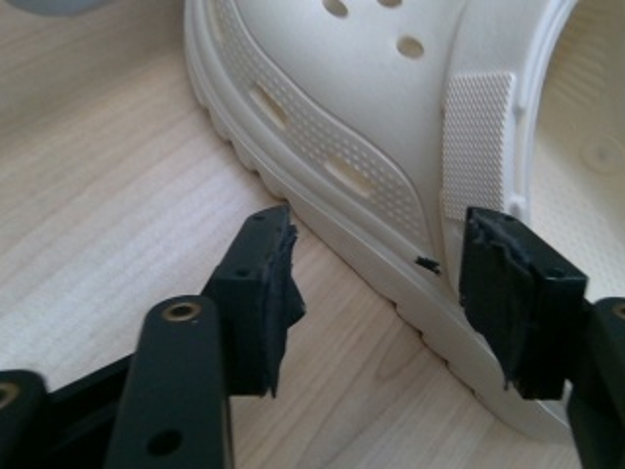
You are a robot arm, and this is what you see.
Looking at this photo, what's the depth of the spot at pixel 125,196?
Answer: 15.9 cm
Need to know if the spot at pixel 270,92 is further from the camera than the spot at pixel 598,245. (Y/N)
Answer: N
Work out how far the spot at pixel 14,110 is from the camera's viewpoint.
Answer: 16.0 cm
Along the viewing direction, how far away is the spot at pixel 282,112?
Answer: 13.4 cm
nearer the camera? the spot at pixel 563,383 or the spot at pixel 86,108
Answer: the spot at pixel 563,383
